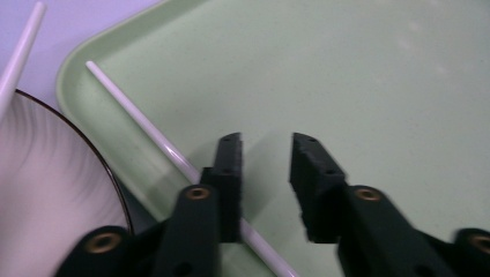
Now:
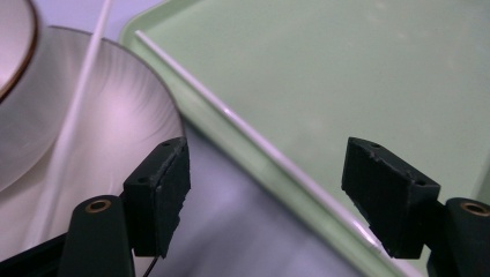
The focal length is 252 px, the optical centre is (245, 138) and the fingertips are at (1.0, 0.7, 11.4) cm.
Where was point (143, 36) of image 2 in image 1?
[96, 68]
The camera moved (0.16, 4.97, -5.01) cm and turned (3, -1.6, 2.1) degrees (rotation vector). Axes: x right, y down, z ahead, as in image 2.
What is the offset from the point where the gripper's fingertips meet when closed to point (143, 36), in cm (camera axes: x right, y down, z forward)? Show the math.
Match in image 1: (96, 68)
Lens distortion: small
Without the rotation = (96, 68) rotated by (-3, 1.6, -2.1) degrees = (105, 88)
Parallax in y = 88 - 36 = 52 px
Pixels from centre = 88 - 138 = -50 px
Depth = (focal length * move down - pixels from centre * move ahead) / parallax = (252 * 4.97 - (-50) * (-5.01)) / 52 = (1252.44 - 250.5) / 52 = 1001.94 / 52 = 19.3 cm
Right of the camera = (x - centre x) * depth / focal length = (143 - 245) * 19.3 / 252 = -7.8 cm
Down from the camera = (y - centre y) * depth / focal length = (36 - 138) * 19.3 / 252 = -7.8 cm
From the fingertips = (right, down, depth) - fingertips = (-7.8, -7.8, 19.3) - (1.0, 0.7, 11.4) = (-8.8, -8.5, 7.9) cm
Would closing now pinch that exact spot? no
